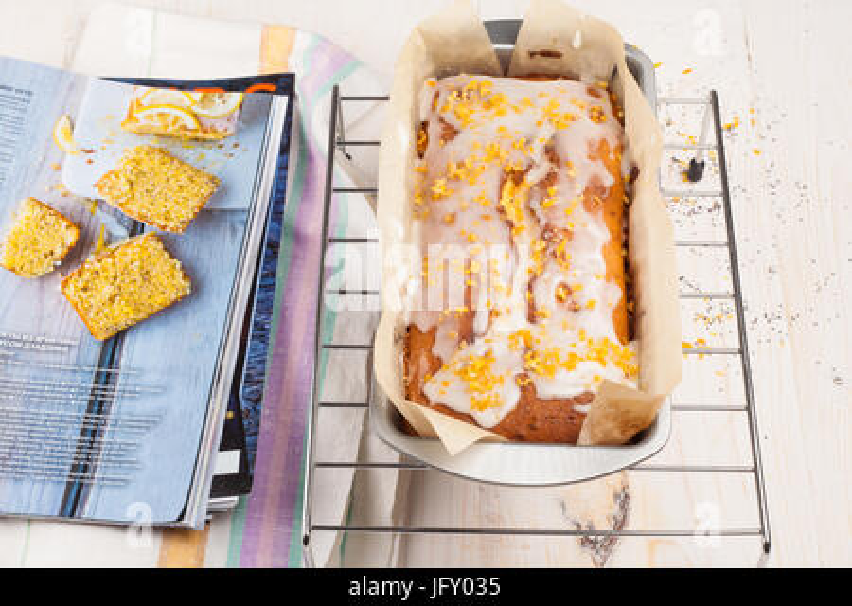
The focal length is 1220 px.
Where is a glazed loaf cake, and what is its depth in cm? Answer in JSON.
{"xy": [517, 254], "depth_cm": 77.8}
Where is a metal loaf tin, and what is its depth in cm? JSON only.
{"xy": [525, 453], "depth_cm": 70.6}
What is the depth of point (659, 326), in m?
0.737
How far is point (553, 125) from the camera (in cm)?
80.6
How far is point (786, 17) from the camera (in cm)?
103.2
